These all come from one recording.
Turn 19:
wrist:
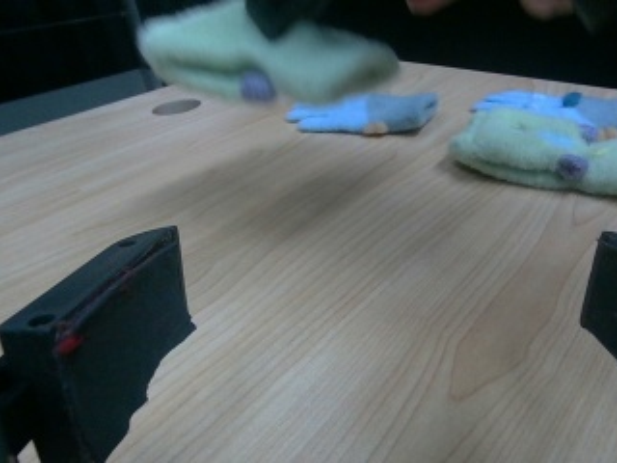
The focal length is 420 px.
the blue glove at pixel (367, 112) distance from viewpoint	34cm
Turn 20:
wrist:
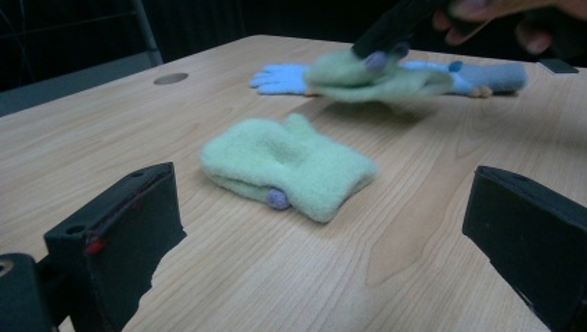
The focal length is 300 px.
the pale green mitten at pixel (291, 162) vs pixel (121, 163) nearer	the pale green mitten at pixel (291, 162)
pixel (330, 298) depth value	14cm
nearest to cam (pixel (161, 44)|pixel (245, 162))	pixel (245, 162)
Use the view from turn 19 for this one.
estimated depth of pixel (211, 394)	15cm
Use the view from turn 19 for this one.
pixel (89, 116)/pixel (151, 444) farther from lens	pixel (89, 116)
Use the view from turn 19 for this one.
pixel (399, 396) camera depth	14cm
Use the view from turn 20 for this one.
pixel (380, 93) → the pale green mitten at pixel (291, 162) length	10cm
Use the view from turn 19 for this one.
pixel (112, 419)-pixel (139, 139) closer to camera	pixel (112, 419)
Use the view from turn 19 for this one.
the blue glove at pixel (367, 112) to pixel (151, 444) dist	28cm
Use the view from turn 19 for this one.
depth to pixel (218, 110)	42cm
